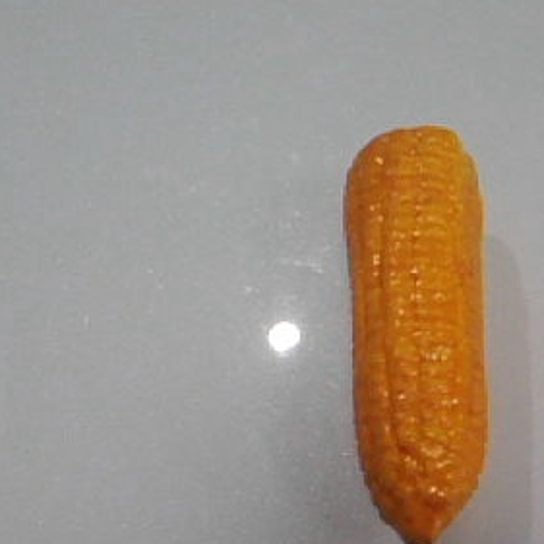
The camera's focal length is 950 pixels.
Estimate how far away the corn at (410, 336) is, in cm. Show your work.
Physical span ≈ 3.8 cm
Edges: (355, 338), (483, 335)
Span in pixels = sqrt((483 - 355)^2 + (338 - 335)^2) = 128 px
Depth = focal length * physical span / span in pixels = 950 * 3.8 / 128 = 28.2 cm
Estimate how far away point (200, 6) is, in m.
0.405
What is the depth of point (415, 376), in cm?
26.8
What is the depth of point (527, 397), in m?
0.306
